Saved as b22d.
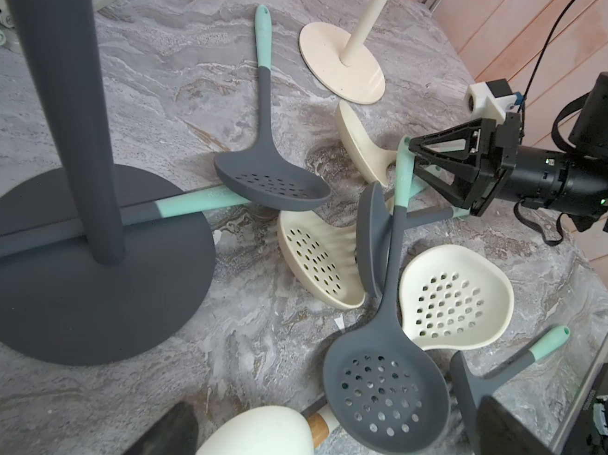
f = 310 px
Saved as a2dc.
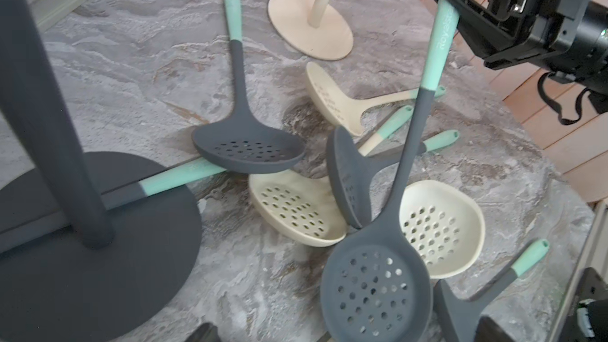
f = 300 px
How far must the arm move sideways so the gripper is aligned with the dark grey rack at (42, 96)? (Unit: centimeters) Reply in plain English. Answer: Measured sideways from the fingers, the position of the dark grey rack at (42, 96) is 11.3cm to the left.
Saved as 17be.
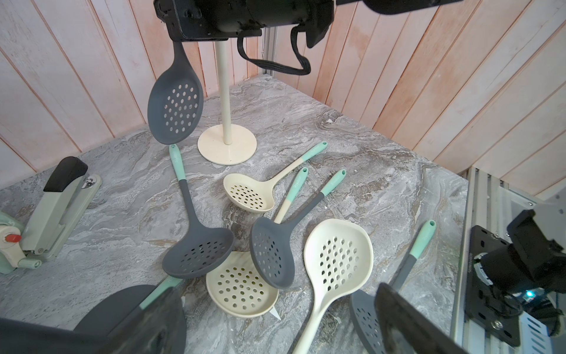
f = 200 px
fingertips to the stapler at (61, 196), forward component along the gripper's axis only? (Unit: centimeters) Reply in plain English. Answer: Along where the gripper points, the separation between its tips and the stapler at (61, 196) is 19.8cm.
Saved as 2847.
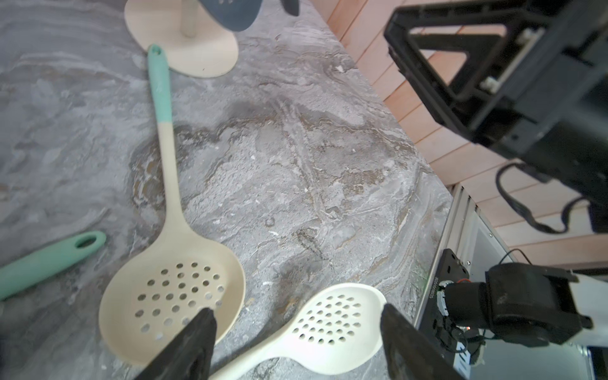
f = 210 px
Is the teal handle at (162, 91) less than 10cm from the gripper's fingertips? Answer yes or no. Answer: No.
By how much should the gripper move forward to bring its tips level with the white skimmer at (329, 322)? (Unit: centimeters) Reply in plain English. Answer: The approach-axis offset between the TCP and the white skimmer at (329, 322) is 8.9cm.
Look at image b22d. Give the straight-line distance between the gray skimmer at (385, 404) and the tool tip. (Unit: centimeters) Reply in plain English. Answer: Measured at the fingertips, my distance to the gray skimmer at (385, 404) is 16.6cm.
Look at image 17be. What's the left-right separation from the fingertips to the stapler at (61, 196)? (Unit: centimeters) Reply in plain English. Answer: The lateral move that lines the hand up with the stapler at (61, 196) is 33.1cm to the left.
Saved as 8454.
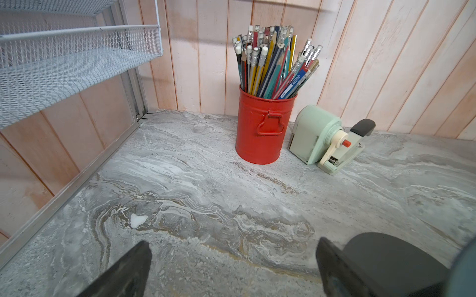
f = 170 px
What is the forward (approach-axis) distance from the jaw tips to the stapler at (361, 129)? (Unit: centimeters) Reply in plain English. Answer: The gripper's remaining advance to be level with the stapler at (361, 129) is 23.5cm.
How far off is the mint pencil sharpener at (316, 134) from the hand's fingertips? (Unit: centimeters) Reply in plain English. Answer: The mint pencil sharpener at (316, 134) sits 23.4cm from the gripper's fingertips.
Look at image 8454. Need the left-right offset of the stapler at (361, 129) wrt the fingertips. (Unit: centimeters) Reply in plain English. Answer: The left/right gap between the gripper fingers and the stapler at (361, 129) measures 24.0cm to the right.
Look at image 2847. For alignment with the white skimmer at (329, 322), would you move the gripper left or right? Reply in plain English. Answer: With respect to the fingers, the white skimmer at (329, 322) is located on the right.
